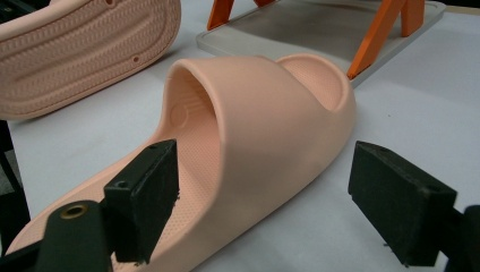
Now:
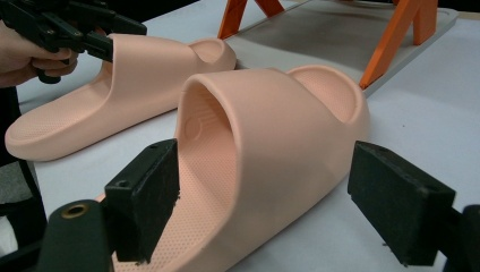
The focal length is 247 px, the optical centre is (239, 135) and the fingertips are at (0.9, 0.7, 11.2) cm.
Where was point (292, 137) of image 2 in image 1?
[278, 126]
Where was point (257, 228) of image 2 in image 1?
[241, 214]
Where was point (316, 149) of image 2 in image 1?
[302, 137]
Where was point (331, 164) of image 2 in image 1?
[317, 154]
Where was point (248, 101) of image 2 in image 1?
[235, 90]
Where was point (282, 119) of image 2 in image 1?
[268, 108]
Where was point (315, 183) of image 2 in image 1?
[300, 171]
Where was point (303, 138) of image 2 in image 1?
[289, 127]
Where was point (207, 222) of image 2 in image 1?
[191, 208]
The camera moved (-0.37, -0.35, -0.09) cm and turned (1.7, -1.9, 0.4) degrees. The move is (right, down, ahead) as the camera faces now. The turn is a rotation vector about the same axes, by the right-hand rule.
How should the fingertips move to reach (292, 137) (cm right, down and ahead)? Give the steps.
In image 1: (278, 126)
Lens distortion: small
Without the rotation = (278, 126) rotated by (-1.7, 1.9, -0.4) degrees = (286, 133)
Shift in x = 286 − 292 = -6 px, too small to triangulate
Depth by eye ≈ 14.0 cm
Right of the camera = (x − centre x) × depth / focal length = (292 − 239) × 14.0 / 247 = 3.0 cm
Down from the camera = (y − centre y) × depth / focal length = (137 − 135) × 14.0 / 247 = 0.1 cm
Offset = (right, down, depth) − fingertips = (3.0, 0.1, 14.0) − (0.9, 0.7, 11.2) = (2.1, -0.6, 2.8) cm
Is that point where the fingertips would close? no
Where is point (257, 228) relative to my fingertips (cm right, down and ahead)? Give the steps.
In image 1: (241, 214)
Lens distortion: small
Without the rotation = (241, 214) rotated by (-1.7, 1.9, -0.4) degrees = (250, 222)
Shift in x = 250 − 257 = -7 px, too small to triangulate
Depth by eye ≈ 13.7 cm
Right of the camera = (x − centre x) × depth / focal length = (257 − 239) × 13.7 / 247 = 1.0 cm
Down from the camera = (y − centre y) × depth / focal length = (228 − 135) × 13.7 / 247 = 5.2 cm
Offset = (right, down, depth) − fingertips = (1.0, 5.2, 13.7) − (0.9, 0.7, 11.2) = (0.1, 4.5, 2.5) cm
Is that point where the fingertips would close? no
